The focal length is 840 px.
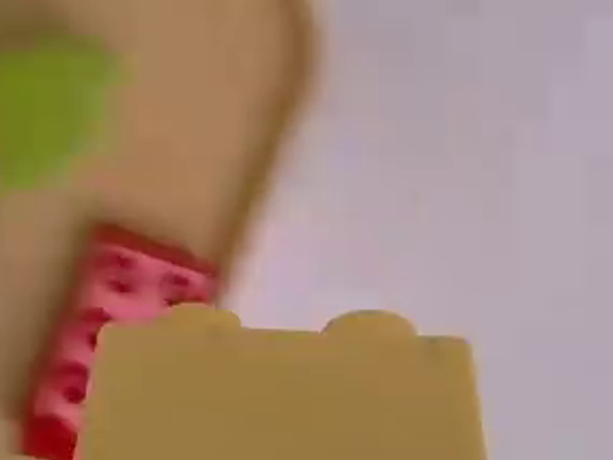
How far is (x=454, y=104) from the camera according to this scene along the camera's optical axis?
0.875ft

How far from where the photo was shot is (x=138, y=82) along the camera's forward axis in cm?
22.5

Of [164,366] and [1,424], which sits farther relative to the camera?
[1,424]

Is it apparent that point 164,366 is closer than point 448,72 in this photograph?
Yes

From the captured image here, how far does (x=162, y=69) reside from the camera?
226 mm

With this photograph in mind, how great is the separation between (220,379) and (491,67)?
0.219 metres

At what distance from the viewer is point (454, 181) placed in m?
0.275

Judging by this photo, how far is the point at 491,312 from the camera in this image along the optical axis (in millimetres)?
296

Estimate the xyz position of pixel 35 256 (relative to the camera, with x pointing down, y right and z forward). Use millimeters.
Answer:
(7, -75, 228)

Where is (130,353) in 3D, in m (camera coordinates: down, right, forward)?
(0.010, -0.015, 0.070)

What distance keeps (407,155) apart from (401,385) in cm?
20.1

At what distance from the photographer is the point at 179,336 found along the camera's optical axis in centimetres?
7.0

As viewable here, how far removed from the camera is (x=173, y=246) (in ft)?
0.794

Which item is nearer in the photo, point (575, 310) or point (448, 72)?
point (448, 72)

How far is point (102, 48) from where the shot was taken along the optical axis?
0.718ft

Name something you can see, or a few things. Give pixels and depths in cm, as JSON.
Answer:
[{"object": "yellow block", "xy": [282, 450], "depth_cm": 6.5}]

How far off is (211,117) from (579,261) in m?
0.147

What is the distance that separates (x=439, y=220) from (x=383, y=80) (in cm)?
5.1
